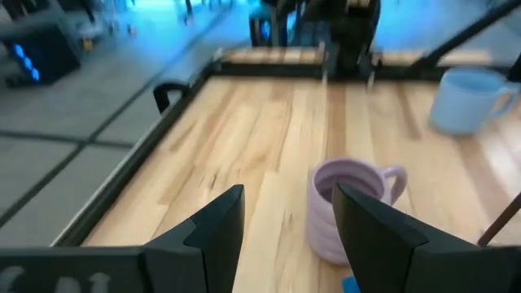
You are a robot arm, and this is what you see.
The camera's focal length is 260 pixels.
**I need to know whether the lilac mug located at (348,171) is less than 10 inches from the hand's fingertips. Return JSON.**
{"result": true}

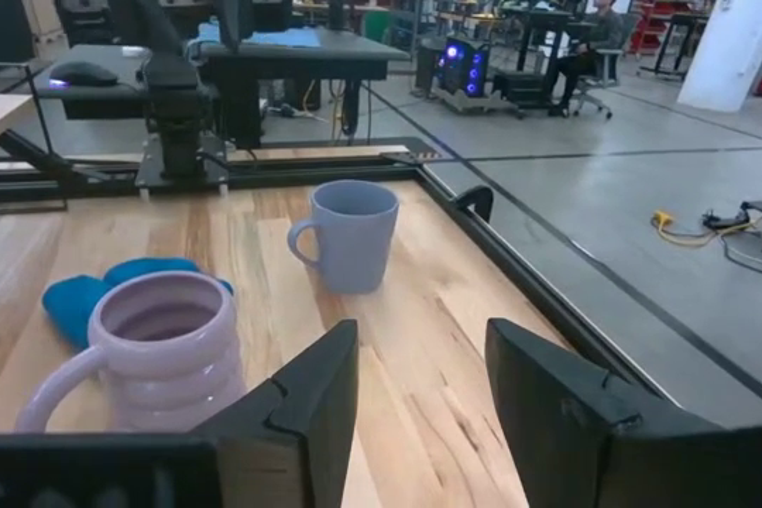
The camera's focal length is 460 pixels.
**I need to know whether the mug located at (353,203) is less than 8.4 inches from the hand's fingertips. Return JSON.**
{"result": false}

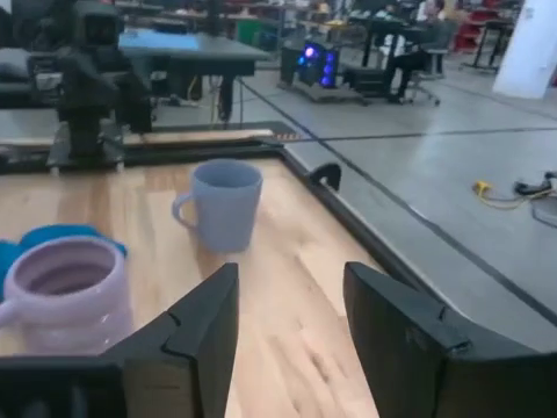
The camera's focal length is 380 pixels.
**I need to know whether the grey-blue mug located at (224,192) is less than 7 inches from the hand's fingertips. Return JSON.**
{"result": false}

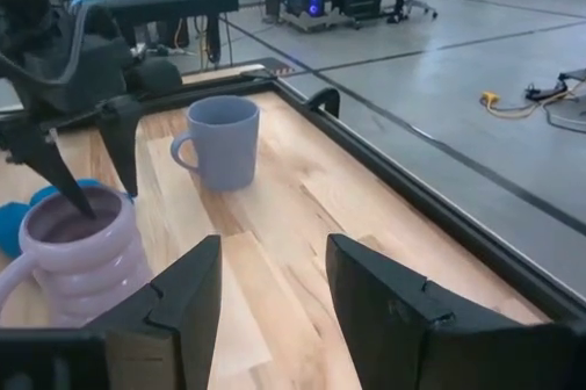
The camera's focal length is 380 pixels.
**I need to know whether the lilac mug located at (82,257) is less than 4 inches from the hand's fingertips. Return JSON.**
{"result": false}

